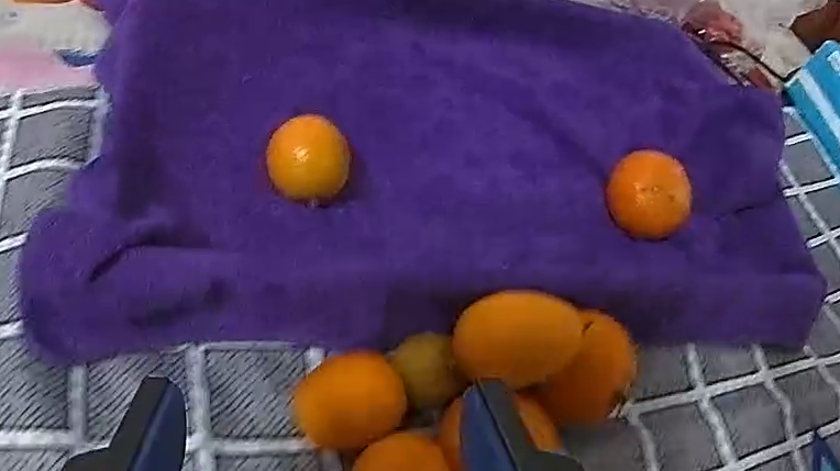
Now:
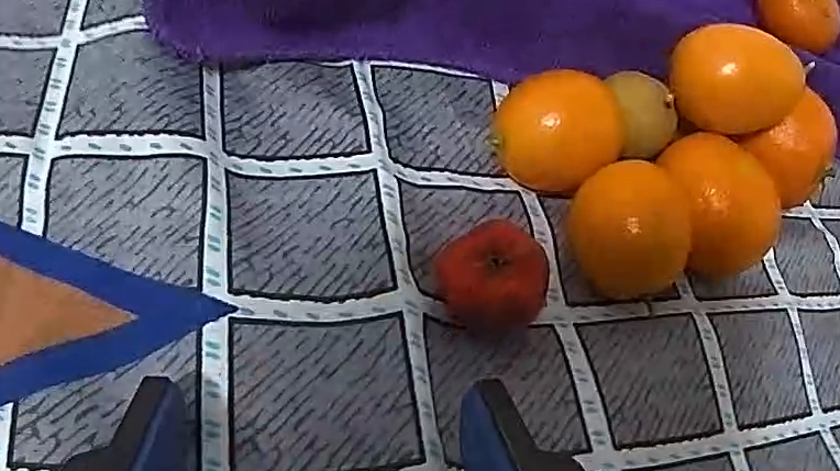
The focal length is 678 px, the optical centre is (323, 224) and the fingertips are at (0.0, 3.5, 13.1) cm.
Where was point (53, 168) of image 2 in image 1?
out of view
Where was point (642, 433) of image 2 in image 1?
out of view
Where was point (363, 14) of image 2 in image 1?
[192, 310]
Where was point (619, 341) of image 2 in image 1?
out of view
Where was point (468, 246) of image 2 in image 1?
out of view
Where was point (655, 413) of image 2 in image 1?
out of view
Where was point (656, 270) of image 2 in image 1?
out of view
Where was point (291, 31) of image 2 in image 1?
[137, 327]
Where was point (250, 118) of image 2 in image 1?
[107, 404]
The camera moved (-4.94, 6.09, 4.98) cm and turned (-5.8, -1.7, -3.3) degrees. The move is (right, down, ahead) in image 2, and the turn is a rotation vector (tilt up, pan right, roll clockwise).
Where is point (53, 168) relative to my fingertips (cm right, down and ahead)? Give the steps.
Match in image 1: out of view, so can't triangulate
Depth ≈ 14.4 cm
Right of the camera ≈ -6.1 cm
Down from the camera ≈ -1.3 cm
Offset = (right, down, depth) − fingertips = (-6.1, -1.3, 14.4) − (0.0, 3.5, 13.1) = (-6.1, -4.8, 1.3) cm
Between the fingers? no
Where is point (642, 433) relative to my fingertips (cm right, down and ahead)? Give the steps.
Match in image 1: out of view, so can't triangulate
Depth ≈ 13.6 cm
Right of the camera ≈ 7.2 cm
Down from the camera ≈ 4.7 cm
Offset = (right, down, depth) − fingertips = (7.2, 4.7, 13.6) − (0.0, 3.5, 13.1) = (7.2, 1.2, 0.5) cm
Between the fingers? no
